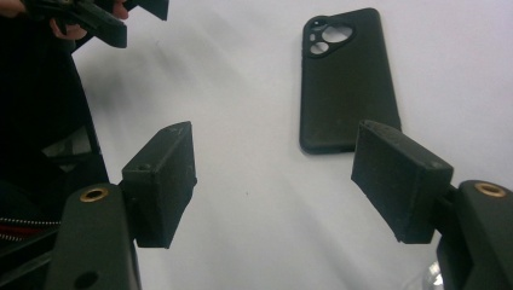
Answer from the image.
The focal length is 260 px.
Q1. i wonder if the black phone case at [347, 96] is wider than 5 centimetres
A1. yes

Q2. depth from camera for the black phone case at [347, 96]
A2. 8.8 inches

